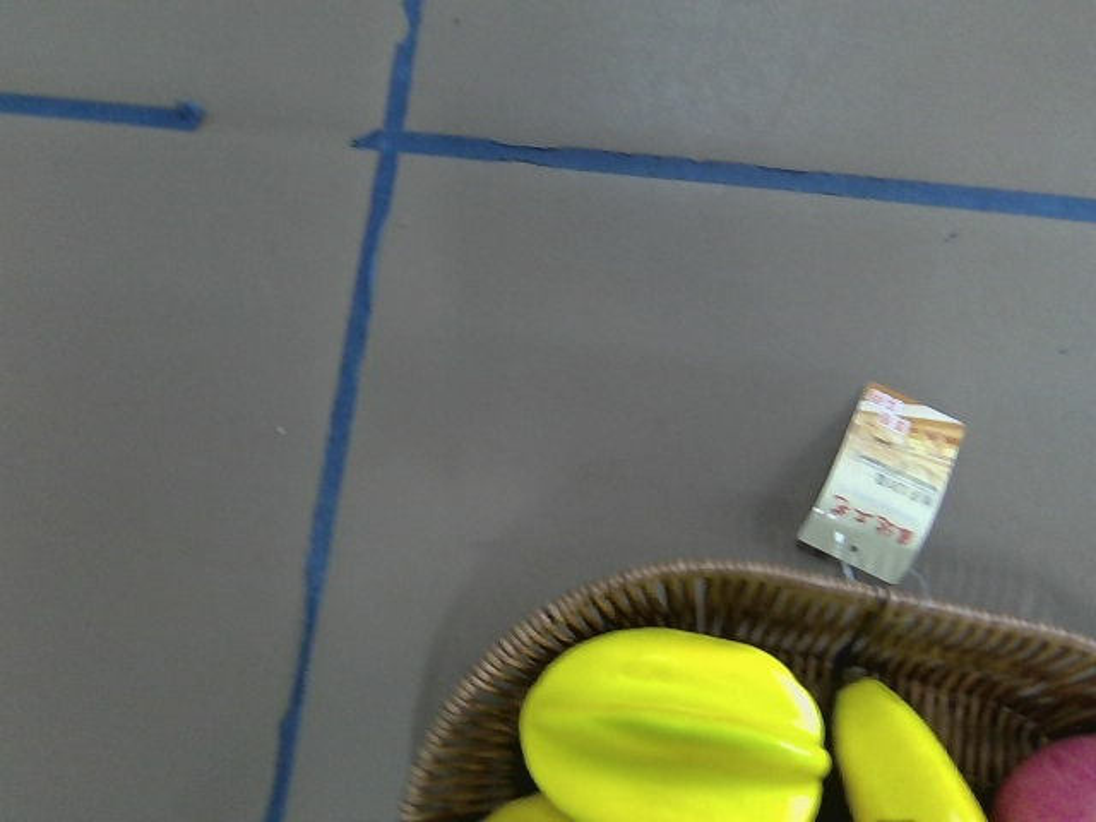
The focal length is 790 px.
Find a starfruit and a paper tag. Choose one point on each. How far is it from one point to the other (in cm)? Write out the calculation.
Starfruit: at (648, 723), depth ≈ 25.5 cm
Paper tag: at (877, 506), depth ≈ 31.2 cm
Offset in the image plane ≈ 11.6 cm
Depth offset = 31.2 - 25.5 = 5.7 cm
Total distance = sqrt(offset in the image plane^2 + depth offset^2) = sqrt(11.6^2 + 5.7^2) = 12.9 cm
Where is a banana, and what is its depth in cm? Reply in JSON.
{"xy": [899, 778], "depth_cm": 25.6}
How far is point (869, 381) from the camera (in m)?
0.327
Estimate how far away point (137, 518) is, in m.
0.348
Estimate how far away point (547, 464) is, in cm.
33.5
